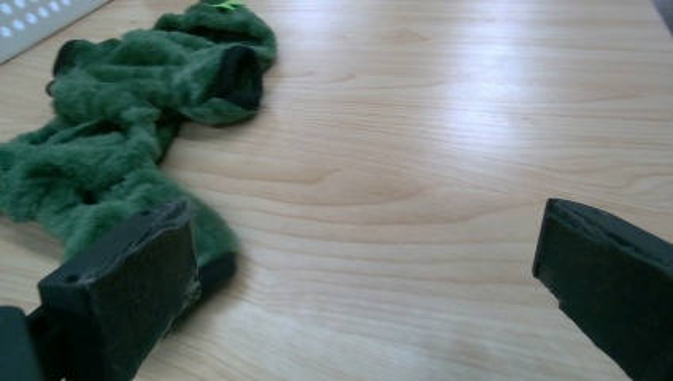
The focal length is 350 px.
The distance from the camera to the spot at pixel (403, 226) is 16.7 centimetres.
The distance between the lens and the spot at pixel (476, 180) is 18.0 centimetres.
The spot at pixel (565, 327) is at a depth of 12.9 centimetres.
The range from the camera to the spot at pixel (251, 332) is 14.1 centimetres.
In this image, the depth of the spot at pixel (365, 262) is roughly 15.6 centimetres.
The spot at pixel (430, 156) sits 19.5 centimetres from the camera.
